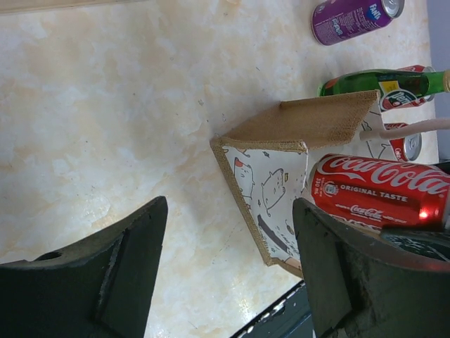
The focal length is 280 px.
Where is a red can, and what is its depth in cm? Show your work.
Pixel: (374, 193)
Opposite edges: (376, 229), (384, 160)
Span in the image = sqrt((384 - 376)^2 + (229 - 160)^2) = 69 px
Real span: about 6.2 cm
Depth = focal length * real span / span in the image = 280 * 6.2 / 69 = 25.2 cm
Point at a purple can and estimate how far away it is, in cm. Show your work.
Pixel: (339, 20)
Opposite edges: (311, 22), (389, 22)
Span in the image = 389 - 311 = 78 px
Real span: about 11.0 cm
Depth = focal length * real span / span in the image = 280 * 11.0 / 78 = 39.5 cm
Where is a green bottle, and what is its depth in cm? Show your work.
Pixel: (402, 87)
Opposite edges: (384, 69), (384, 110)
Span in the image = 110 - 69 = 41 px
Real span: about 5.7 cm
Depth = focal length * real span / span in the image = 280 * 5.7 / 41 = 38.9 cm
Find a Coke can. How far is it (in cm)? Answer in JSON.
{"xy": [406, 148], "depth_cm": 40.4}
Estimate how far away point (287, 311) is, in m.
0.465
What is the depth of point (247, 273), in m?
0.416
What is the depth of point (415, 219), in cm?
20.8
